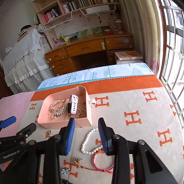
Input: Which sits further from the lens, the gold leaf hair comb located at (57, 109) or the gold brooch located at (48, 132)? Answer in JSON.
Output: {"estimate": "gold leaf hair comb"}
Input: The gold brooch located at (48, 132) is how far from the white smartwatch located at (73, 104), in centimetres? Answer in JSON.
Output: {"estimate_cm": 13.3}
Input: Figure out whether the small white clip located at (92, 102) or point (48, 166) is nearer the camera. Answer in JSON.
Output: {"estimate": "point (48, 166)"}
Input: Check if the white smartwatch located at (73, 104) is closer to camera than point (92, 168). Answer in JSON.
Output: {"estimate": false}
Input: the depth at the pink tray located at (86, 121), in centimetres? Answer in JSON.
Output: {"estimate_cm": 21.4}
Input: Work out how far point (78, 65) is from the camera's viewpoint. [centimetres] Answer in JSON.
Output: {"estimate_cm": 129.7}
